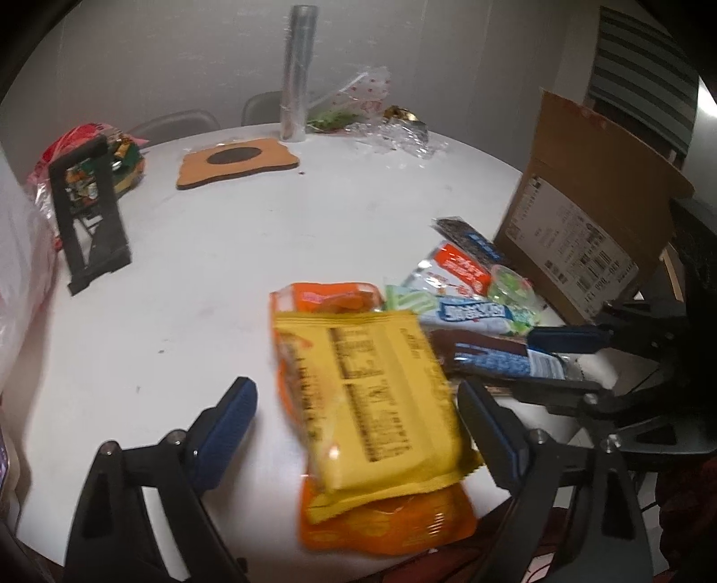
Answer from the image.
Prompt: Give the depth of point column 271, row 450 relative to the camera. No need to be exact. Use a full sentence.
Response: Point column 271, row 450 appears at a camera distance of 12 cm.

Prompt: I want to know how far point column 226, row 296 is from the camera. No need to be exact. Answer in a sentence.
Response: The camera's distance to point column 226, row 296 comes out to 18 cm.

Prompt: Checking: how far is point column 271, row 450 from point column 411, row 100? No need to be exact. Use a full sentence.
Response: Measured in 3D, the distance from point column 271, row 450 to point column 411, row 100 is 145 cm.

Prompt: How far apart, point to point, are point column 140, row 331 and point column 372, row 171? No need to be exact. Use a full sentence.
Response: From point column 140, row 331 to point column 372, row 171 it is 37 cm.

Prompt: Which object has the greater depth, point column 219, row 158 or point column 411, row 100? Use a full sentence.
Response: Seen from the camera, of point column 219, row 158 and point column 411, row 100 the further one is point column 411, row 100.

Prompt: Is point column 372, row 171 at less than 30 cm from the camera?
Response: no

Prompt: Find the depth of point column 140, row 331. No need to be exact. Use a full sentence.
Response: The range from the camera to point column 140, row 331 is 15 cm.

